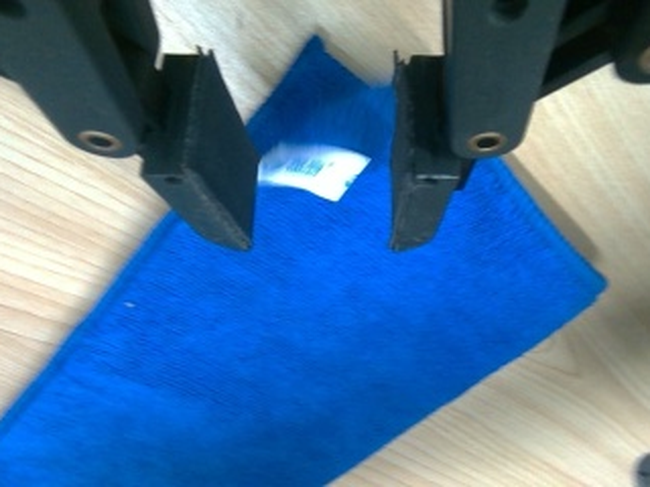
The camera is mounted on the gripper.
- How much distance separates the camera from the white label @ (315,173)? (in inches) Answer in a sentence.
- Its depth is about 5.8 in.
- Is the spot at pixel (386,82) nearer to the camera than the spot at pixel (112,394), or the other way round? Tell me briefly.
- The spot at pixel (386,82), by the look of it.
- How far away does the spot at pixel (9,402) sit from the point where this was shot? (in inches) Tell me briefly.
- 8.2 in from the camera.
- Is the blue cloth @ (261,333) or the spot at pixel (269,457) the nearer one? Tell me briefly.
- The blue cloth @ (261,333), it seems.
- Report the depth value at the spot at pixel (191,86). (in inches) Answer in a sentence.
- It's roughly 3.0 in from the lens.
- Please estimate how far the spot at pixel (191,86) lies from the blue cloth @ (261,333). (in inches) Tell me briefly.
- Roughly 5.0 in in a straight line.
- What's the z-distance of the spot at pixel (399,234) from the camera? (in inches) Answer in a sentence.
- Its depth is about 3.6 in.
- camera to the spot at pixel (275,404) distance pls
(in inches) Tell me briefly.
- Around 8.2 in.
